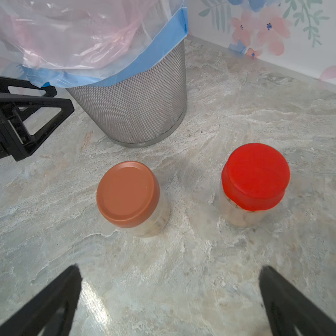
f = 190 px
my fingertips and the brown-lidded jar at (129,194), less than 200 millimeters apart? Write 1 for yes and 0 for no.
1
